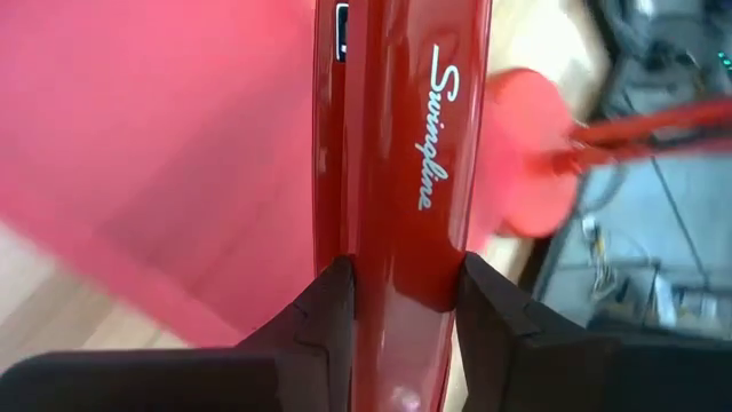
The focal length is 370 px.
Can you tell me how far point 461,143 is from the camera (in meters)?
0.086

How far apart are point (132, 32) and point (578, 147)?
0.978 feet

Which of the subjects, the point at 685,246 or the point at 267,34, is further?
the point at 685,246

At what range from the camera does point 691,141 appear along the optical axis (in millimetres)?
225

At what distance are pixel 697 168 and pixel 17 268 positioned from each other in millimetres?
4452

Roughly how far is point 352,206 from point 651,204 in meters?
3.372

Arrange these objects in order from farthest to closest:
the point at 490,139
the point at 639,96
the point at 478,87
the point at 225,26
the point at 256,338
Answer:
the point at 639,96 → the point at 490,139 → the point at 225,26 → the point at 478,87 → the point at 256,338

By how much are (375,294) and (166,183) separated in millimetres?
137

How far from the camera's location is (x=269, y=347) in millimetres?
57

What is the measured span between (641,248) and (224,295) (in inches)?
123.06

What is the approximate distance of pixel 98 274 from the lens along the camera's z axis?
162mm

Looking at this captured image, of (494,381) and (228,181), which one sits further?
(228,181)

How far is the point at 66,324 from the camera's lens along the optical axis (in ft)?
0.508

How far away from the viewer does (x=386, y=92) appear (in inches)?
3.16

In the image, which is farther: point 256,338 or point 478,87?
point 478,87

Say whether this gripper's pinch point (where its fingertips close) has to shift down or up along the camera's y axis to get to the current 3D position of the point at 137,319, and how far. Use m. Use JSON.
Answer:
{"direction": "down", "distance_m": 0.033}

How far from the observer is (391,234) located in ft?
0.293

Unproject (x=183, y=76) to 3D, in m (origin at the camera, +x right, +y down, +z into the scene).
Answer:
(-0.090, -0.067, 0.186)

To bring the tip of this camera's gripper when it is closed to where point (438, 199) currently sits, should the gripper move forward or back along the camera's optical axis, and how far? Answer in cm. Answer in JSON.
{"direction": "back", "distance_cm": 2.1}

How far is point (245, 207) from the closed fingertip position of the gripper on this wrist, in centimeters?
12.1

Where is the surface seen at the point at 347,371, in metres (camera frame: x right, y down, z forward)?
(-0.004, 0.036, 0.083)

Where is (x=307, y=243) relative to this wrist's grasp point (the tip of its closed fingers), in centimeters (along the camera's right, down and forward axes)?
(-4.4, 0.2, 11.4)

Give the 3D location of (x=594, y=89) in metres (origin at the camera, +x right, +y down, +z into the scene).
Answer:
(0.280, -0.144, 0.444)

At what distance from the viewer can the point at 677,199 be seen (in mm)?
2976

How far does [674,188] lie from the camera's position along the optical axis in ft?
9.685

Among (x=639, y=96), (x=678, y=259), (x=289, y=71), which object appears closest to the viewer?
(x=289, y=71)

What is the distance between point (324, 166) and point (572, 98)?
401 millimetres
